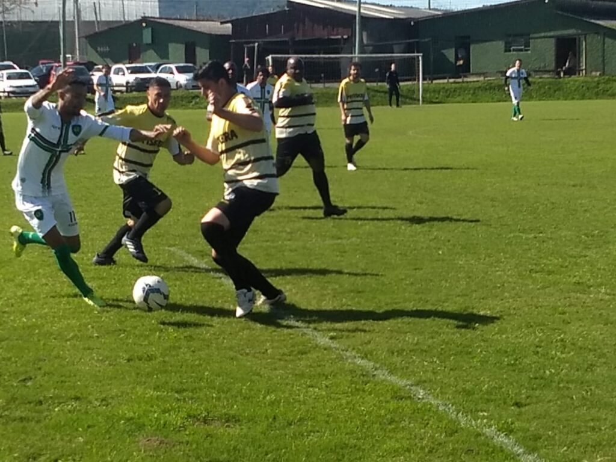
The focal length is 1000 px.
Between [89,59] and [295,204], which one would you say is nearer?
[295,204]

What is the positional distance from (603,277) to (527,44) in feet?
174

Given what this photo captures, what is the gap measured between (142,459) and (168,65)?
5127cm

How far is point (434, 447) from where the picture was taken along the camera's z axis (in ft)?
16.9

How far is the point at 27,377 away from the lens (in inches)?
249

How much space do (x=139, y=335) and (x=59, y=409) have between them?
5.43 ft

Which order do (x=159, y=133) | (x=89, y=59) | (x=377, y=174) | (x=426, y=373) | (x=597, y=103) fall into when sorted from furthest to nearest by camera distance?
(x=89, y=59), (x=597, y=103), (x=377, y=174), (x=159, y=133), (x=426, y=373)

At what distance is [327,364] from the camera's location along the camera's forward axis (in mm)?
6602

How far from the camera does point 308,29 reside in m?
63.0

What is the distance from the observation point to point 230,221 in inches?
303

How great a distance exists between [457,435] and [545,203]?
356 inches

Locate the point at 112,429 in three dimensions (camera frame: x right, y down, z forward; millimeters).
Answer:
(-1052, 1065, 5398)

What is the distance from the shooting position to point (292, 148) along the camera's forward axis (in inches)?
520

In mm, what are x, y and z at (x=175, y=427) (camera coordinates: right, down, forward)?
(-716, 1060, 5422)

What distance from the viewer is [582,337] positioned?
23.6 ft

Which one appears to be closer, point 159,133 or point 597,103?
point 159,133

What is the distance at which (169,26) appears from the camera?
70438 millimetres

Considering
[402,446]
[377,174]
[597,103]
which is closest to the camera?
[402,446]

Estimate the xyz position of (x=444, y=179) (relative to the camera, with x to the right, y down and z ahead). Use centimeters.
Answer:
(231, -87, 1692)

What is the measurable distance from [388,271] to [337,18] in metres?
53.8

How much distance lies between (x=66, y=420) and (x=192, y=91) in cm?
4421

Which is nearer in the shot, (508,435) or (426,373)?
(508,435)

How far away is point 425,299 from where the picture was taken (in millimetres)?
8414
